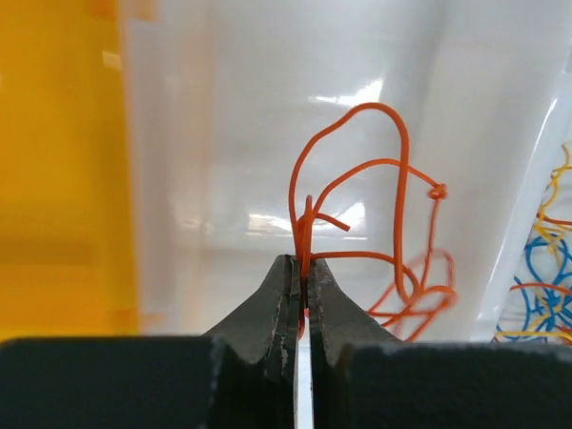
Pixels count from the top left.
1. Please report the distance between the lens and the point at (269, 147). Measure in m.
0.187
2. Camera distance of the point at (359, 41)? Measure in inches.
6.7
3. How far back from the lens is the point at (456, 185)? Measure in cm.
19.8
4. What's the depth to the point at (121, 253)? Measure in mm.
205
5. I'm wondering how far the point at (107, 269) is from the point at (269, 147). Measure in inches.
4.0
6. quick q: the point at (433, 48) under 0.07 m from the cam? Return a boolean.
False
